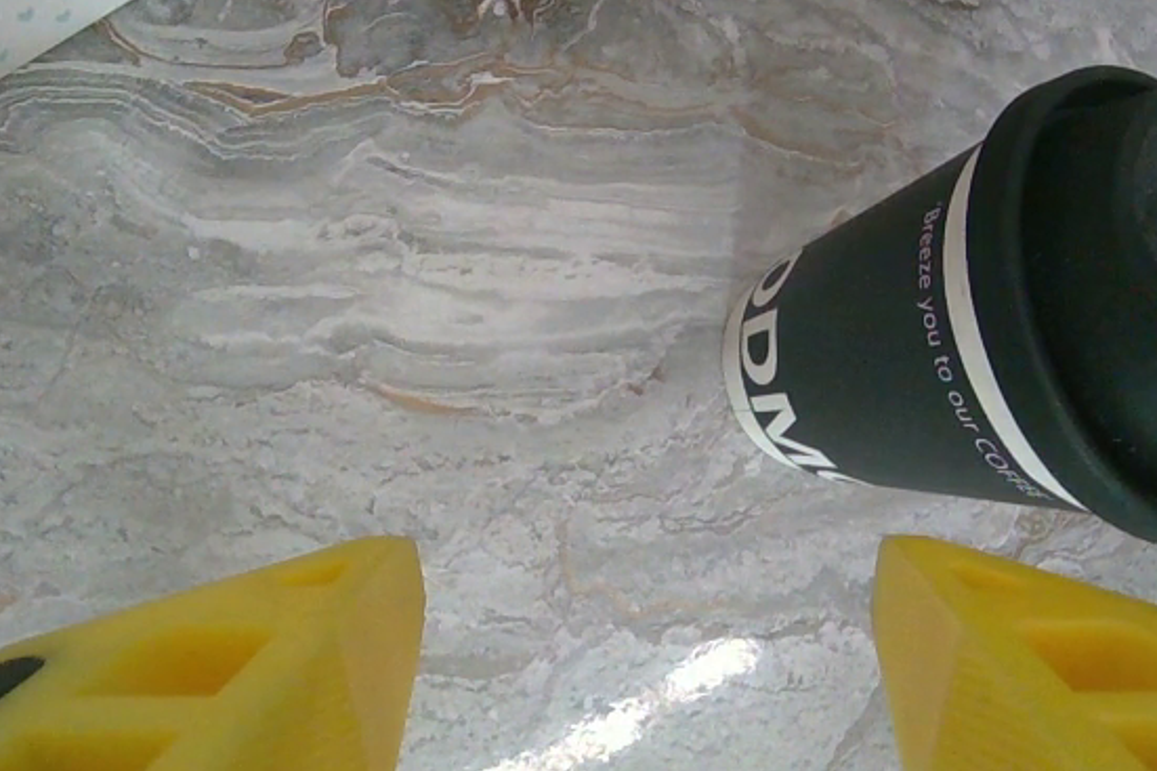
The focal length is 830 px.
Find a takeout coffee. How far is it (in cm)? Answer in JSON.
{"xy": [1004, 356], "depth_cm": 13.4}
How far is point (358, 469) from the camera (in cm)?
18.4
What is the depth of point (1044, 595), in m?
0.073
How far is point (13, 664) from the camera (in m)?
0.063
